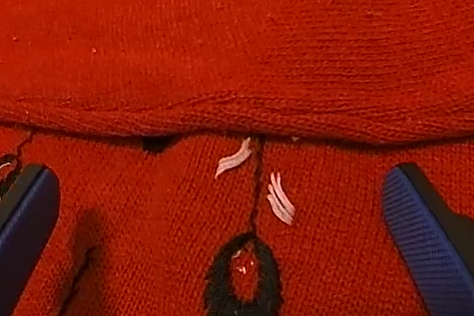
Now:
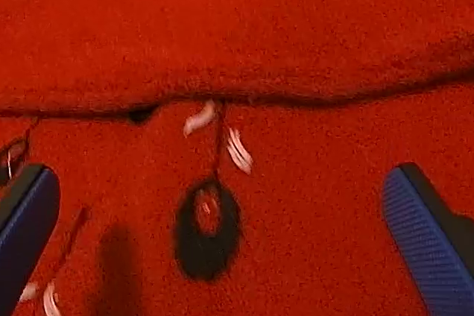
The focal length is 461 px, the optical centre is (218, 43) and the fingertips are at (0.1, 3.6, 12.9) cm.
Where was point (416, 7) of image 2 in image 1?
out of view
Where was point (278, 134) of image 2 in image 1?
[322, 178]
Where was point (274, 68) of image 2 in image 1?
[320, 101]
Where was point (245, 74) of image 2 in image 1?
[284, 105]
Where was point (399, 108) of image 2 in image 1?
[458, 153]
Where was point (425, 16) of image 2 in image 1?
out of view
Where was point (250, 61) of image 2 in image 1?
[288, 88]
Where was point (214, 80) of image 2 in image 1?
[246, 108]
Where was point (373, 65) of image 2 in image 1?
[434, 105]
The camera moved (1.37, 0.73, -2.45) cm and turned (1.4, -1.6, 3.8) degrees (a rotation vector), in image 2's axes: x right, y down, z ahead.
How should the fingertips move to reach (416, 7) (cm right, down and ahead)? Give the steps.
In image 1: out of view, so can't triangulate
Estimated depth ≈ 13.9 cm
Right of the camera ≈ 6.4 cm
Down from the camera ≈ -1.2 cm
Offset = (right, down, depth) − fingertips = (6.4, -1.2, 13.9) − (0.1, 3.6, 12.9) = (6.3, -4.8, 1.0) cm
Would the fingertips close on that exact spot? no
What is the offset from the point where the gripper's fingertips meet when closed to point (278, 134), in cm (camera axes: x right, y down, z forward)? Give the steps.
In image 1: (322, 178)
Lens distortion: small
Without the rotation = (322, 178) rotated by (-1.4, 1.6, -3.8) degrees = (346, 184)
Parallax in x = 346 − 278 = 68 px
Pixels from centre = 346 − 218 = 128 px
Depth = (focal length × move right − pixels from centre × move ahead) ÷ parallax = (461 × 1.37 − 128 × (-2.45)) ÷ 68 = (631.57 − (-313.6)) ÷ 68 = 945.17 ÷ 68 = 13.9 cm
Right of the camera = (x − centre x) × depth ÷ focal length = (278 − 218) × 13.9 ÷ 461 = 1.8 cm
Down from the camera = (y − centre y) × depth ÷ focal length = (134 − 43) × 13.9 ÷ 461 = 2.7 cm
Offset = (right, down, depth) − fingertips = (1.8, 2.7, 13.9) − (0.1, 3.6, 12.9) = (1.7, -0.9, 1.0) cm
Would the fingertips close on that exact spot? maybe
